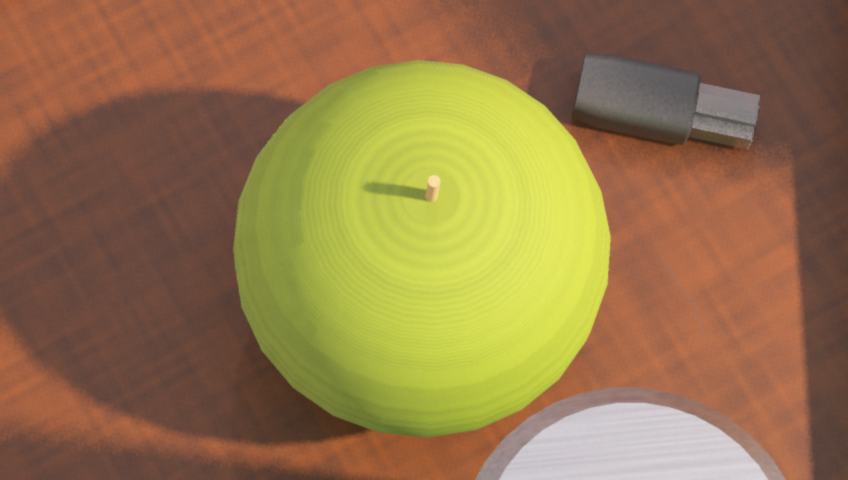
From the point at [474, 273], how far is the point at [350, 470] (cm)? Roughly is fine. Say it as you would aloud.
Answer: Eight centimetres
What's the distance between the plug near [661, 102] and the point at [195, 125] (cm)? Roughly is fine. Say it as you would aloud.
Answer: Eleven centimetres
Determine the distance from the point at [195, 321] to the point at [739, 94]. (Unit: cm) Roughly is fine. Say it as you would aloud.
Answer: Fourteen centimetres
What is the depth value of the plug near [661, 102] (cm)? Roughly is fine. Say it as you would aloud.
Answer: Sixty-five centimetres
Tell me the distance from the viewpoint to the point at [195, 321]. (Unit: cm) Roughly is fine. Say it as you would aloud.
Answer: Sixty-four centimetres
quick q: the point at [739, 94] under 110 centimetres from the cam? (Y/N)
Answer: Y
